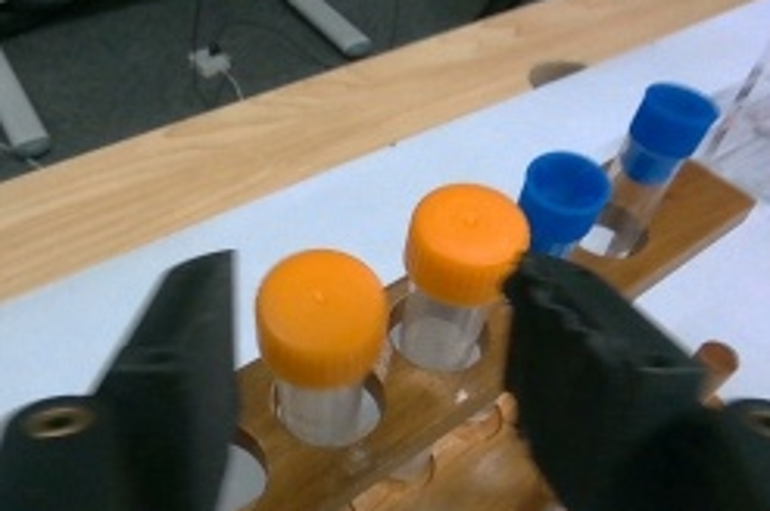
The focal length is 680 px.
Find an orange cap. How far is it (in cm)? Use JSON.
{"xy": [322, 313], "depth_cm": 10.5}
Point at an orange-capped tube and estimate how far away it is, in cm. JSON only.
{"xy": [469, 238], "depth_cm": 11.6}
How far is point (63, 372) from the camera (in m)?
0.242
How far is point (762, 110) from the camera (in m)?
0.300
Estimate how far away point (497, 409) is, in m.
0.220
